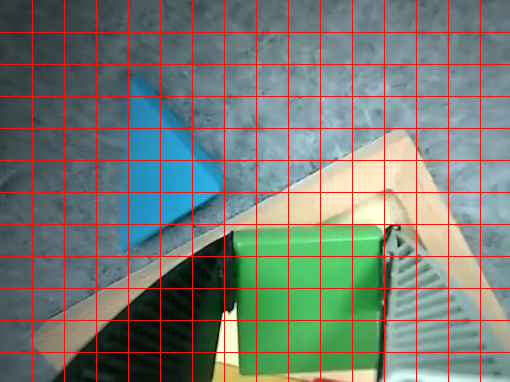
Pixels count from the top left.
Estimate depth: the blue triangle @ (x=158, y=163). ~11.8 cm
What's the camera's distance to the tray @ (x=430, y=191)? ~11.7 cm
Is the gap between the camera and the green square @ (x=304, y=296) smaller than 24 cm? yes
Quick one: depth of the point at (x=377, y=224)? ~12.5 cm
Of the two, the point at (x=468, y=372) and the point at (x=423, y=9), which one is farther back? the point at (x=423, y=9)
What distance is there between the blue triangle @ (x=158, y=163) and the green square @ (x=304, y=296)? ~4.9 cm
